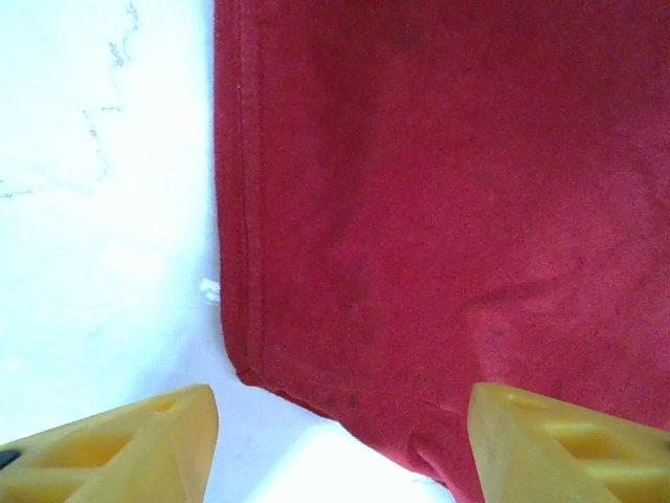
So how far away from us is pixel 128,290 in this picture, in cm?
Roughly 14.9 centimeters.
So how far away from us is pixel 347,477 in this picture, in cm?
Roughly 20.7 centimeters.
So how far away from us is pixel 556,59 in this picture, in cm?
Roughly 15.1 centimeters.
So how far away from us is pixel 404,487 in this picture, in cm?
Roughly 21.9 centimeters.
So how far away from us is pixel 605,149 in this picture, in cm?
Roughly 17.0 centimeters.
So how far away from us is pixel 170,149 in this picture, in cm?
Roughly 13.5 centimeters.
